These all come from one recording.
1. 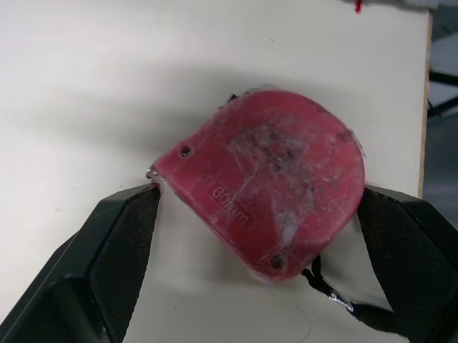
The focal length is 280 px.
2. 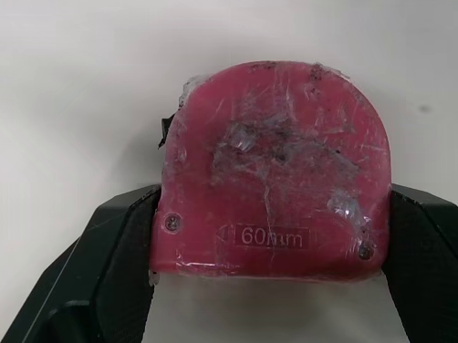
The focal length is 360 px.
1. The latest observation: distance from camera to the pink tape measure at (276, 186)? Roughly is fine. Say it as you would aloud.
Eight centimetres.
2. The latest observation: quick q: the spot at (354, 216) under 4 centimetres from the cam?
Nope.
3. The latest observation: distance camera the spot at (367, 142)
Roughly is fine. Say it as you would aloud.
Nine centimetres.
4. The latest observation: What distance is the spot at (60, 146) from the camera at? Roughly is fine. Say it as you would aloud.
Eleven centimetres.
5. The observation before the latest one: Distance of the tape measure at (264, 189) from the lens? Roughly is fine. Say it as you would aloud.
Eight centimetres.
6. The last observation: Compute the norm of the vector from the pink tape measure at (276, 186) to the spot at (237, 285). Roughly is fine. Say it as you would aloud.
Three centimetres.
